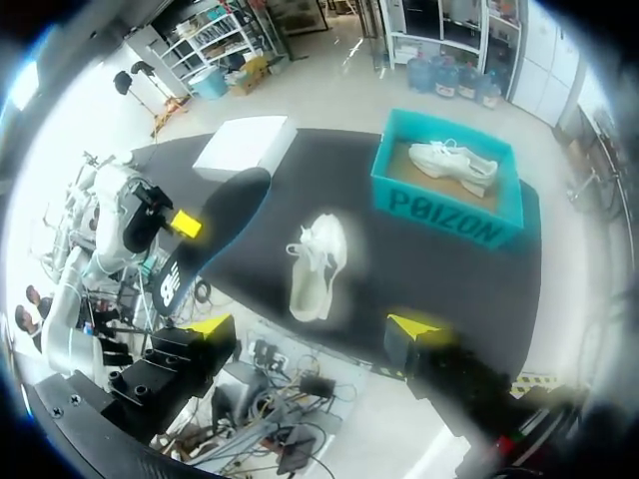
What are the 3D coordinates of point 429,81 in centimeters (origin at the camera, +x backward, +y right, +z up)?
(-145.6, 122.2, 168.3)

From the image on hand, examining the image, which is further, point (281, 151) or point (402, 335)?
point (281, 151)

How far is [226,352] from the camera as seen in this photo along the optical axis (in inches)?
3.67

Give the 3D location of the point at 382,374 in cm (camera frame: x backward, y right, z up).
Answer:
(-102.5, 41.8, -78.7)

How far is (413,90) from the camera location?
66.71 inches

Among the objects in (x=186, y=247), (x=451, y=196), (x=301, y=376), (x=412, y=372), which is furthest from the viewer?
(x=301, y=376)

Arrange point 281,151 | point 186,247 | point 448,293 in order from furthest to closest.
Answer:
point 281,151 → point 448,293 → point 186,247

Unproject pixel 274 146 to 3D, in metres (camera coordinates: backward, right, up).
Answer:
(-0.683, -0.137, 0.340)

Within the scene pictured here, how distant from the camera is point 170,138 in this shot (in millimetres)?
3004

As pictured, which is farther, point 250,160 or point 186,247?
point 250,160

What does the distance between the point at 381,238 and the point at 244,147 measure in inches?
22.86

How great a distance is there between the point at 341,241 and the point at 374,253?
0.096 meters

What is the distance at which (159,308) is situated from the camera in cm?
22.8

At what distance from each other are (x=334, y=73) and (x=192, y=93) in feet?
11.033

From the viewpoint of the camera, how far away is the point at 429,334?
0.078 meters

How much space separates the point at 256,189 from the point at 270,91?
304.6 cm

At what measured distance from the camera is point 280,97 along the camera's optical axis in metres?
2.271

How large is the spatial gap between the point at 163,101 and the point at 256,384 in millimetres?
5096

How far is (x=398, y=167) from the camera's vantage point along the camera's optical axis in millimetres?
595

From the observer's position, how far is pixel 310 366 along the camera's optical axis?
1.074 m

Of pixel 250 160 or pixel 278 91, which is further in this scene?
pixel 278 91

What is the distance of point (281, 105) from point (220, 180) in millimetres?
1992

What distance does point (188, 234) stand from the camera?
0.249m
